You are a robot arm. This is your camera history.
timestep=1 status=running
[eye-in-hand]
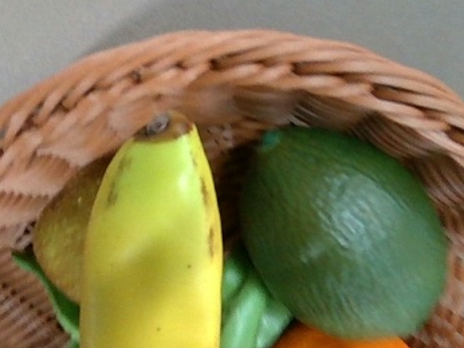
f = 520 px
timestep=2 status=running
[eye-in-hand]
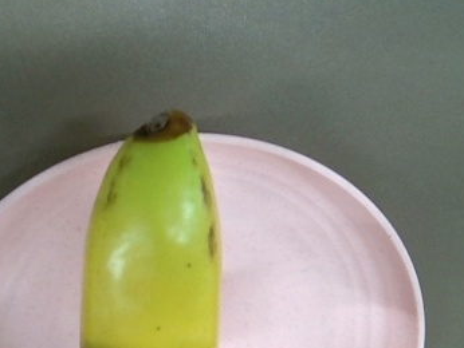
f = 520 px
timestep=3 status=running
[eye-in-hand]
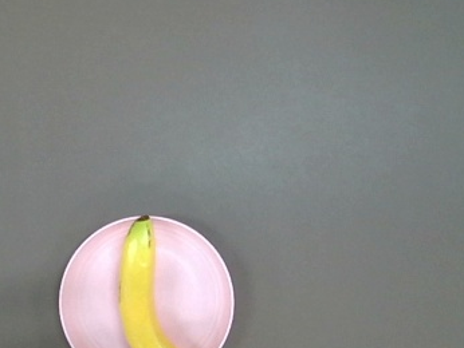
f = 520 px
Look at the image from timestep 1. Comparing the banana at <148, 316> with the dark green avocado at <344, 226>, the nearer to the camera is the banana.
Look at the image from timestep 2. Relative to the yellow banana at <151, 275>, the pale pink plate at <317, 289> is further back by 9 centimeters.
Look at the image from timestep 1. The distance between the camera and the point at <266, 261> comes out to 17 centimeters.
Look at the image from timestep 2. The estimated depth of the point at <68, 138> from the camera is 19 centimeters.
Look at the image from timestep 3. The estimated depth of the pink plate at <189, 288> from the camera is 60 centimeters.
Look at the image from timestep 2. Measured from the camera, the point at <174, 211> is 13 centimeters away.
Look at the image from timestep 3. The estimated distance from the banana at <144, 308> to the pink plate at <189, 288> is 6 centimeters.
